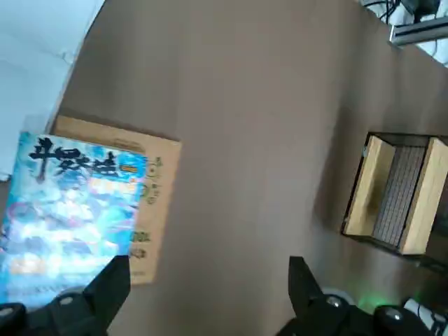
Which of the spot at (18,173) and the spot at (112,82) is at the greater distance from the camera? Answer in a sentence.
=> Depth comparison of the spot at (18,173) and the spot at (112,82): the farther is the spot at (112,82).
Between the spot at (119,218) and the spot at (309,256), what's closest to the camera? Answer in a sentence.
=> Depth-wise, of the spot at (119,218) and the spot at (309,256), the nearer is the spot at (119,218).
Less than 23 centimetres from the camera: is that where the light blue book at (72,210) is?
=> No
Is the spot at (275,103) at a shallower depth than the spot at (81,181)?
=> No
Using depth, how far is the spot at (112,82) from the light blue book at (72,210)? Answer in a sentence.
=> The light blue book at (72,210) lies at a distance from the spot at (112,82) of about 17.8 centimetres.
What's the distance to the spot at (316,189) from the camera position? Answer in a sentence.
=> The camera's distance to the spot at (316,189) comes out to 66.5 centimetres.
How far is it from the spot at (119,218) over to the spot at (309,256)? Answer in a sentence.
=> The distance of the spot at (119,218) from the spot at (309,256) is about 50.9 centimetres.
What's the spatial distance between the spot at (81,181) and the spot at (275,103)? Reply in plain English.
=> Straight-line distance, the spot at (81,181) to the spot at (275,103): 37.5 centimetres.
